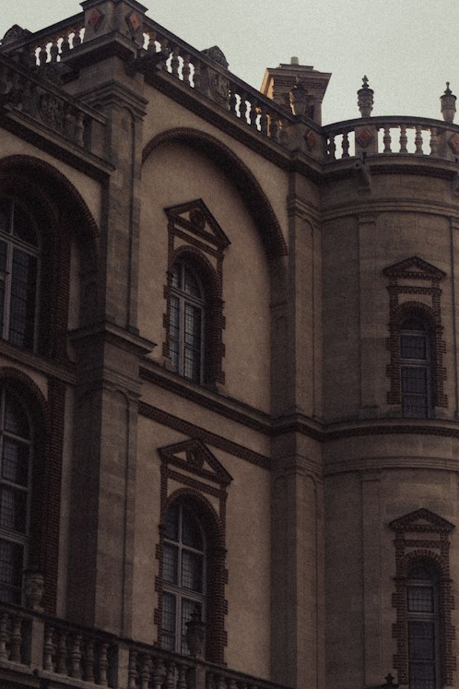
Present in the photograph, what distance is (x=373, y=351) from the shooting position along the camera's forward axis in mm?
42016

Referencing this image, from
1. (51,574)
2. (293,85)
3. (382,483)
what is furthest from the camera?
(293,85)

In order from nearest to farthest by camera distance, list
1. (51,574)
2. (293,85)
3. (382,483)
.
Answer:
(51,574)
(382,483)
(293,85)

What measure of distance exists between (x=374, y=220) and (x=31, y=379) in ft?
38.0

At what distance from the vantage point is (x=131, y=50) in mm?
38640

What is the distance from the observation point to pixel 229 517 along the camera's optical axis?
128 ft

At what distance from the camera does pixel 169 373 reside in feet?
124

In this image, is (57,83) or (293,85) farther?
(293,85)

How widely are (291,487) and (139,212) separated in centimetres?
700

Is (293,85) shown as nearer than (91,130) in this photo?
No

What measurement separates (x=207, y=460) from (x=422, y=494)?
16.8ft

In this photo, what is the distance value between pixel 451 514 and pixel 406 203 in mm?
7633

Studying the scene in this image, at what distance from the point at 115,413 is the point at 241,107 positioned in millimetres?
10068

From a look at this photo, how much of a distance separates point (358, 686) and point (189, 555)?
186 inches

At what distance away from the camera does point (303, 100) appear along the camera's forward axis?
45814mm

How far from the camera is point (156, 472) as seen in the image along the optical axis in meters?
37.2

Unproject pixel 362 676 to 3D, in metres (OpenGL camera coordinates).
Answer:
(2.86, -7.13, -39.13)

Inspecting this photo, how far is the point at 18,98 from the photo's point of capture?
3573 cm

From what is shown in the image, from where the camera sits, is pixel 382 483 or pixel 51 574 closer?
pixel 51 574

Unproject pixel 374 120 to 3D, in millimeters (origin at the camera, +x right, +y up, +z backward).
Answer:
(3501, 5391, -44495)

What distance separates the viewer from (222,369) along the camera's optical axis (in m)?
40.2

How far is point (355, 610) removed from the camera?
39767 mm

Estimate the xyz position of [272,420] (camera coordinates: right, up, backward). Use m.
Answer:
(0.96, -1.69, -41.02)
